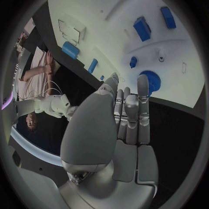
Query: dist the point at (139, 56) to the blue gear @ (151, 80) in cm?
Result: about 5.6 cm
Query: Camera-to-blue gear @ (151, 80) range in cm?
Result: about 11.3 cm
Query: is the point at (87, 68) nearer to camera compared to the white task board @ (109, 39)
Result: nope
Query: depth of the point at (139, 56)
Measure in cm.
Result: about 9.8 cm
